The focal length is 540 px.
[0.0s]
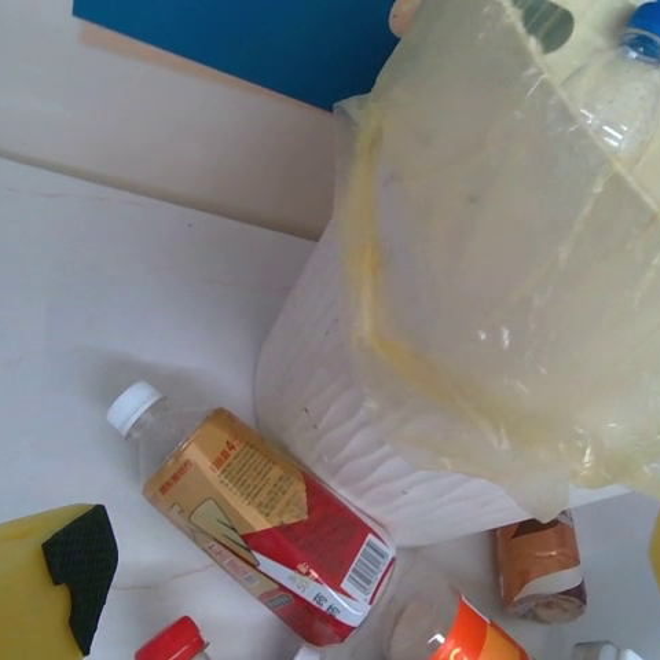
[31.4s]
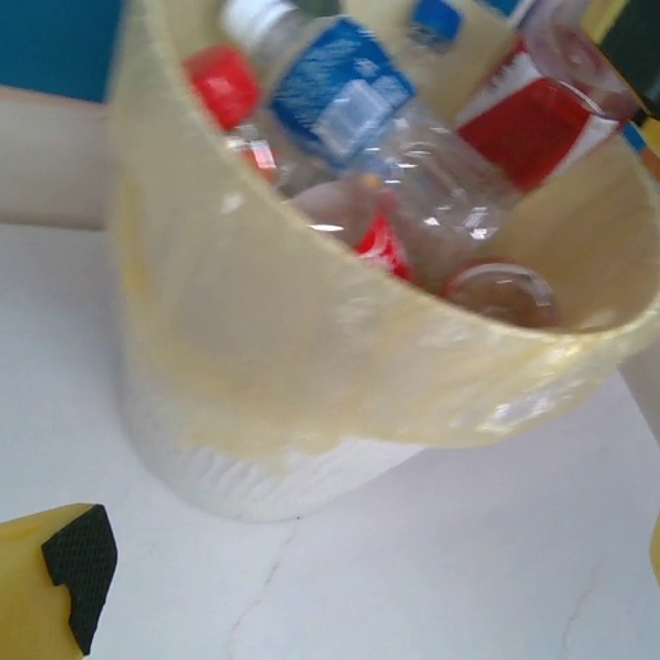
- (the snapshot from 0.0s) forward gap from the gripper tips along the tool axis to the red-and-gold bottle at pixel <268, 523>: 0.142 m
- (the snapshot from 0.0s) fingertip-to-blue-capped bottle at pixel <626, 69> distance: 0.342 m
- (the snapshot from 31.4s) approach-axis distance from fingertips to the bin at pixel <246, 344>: 0.093 m
